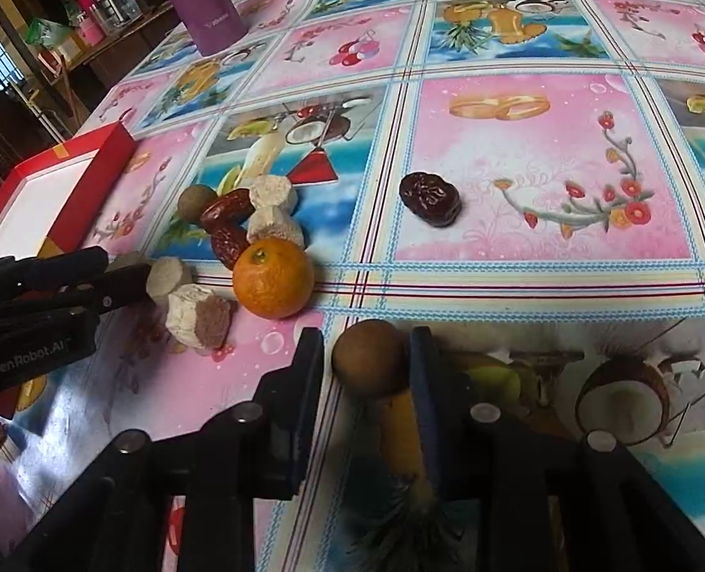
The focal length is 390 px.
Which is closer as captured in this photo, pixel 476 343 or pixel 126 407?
pixel 476 343

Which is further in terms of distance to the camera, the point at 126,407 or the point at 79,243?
the point at 79,243

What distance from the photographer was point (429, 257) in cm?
14.5

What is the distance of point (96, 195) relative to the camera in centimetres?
25.3

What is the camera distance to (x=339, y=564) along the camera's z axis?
98mm

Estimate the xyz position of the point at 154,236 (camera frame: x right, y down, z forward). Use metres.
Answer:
(-0.119, -0.027, 0.211)

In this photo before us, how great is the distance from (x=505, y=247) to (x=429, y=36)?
0.192 meters

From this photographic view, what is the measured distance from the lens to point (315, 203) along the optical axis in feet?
0.586

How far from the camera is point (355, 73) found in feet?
0.758

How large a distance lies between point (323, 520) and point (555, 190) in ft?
0.486

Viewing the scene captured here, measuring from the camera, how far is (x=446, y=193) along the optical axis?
13.8 centimetres

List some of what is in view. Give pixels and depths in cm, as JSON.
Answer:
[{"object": "smooth brown fruit", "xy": [368, 355], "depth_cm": 11.3}, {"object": "orange", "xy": [273, 279], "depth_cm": 13.3}]

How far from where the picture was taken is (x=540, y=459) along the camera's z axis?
6.3 centimetres

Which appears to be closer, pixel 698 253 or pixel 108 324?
pixel 698 253

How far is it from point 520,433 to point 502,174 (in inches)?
4.59

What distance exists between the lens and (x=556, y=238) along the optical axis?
130mm

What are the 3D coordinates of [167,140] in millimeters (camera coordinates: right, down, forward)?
(-151, -114, 274)

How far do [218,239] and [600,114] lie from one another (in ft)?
0.635
